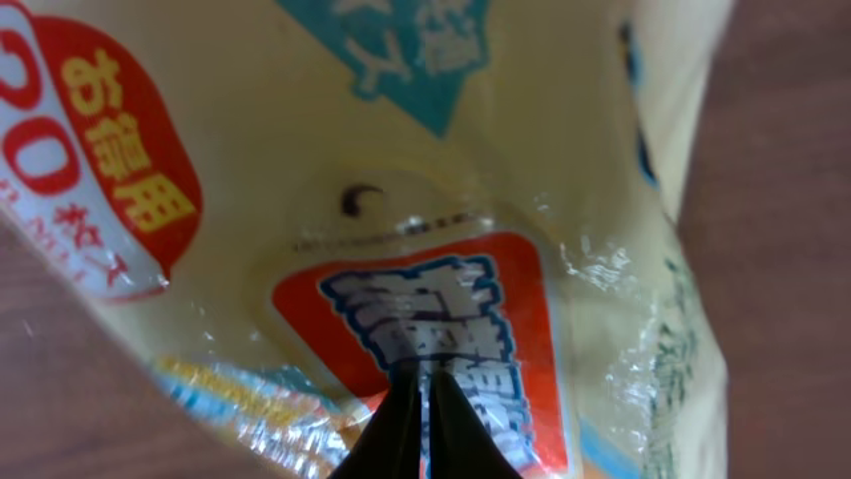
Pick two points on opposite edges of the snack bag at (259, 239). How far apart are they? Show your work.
True size ≈ 14.8 cm
Opposite edges: (29, 239), (676, 239)
Apparent size = 676 - 29 = 647 px
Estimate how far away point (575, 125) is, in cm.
8.4
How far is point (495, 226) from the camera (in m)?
0.091
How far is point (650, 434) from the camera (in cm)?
12.3
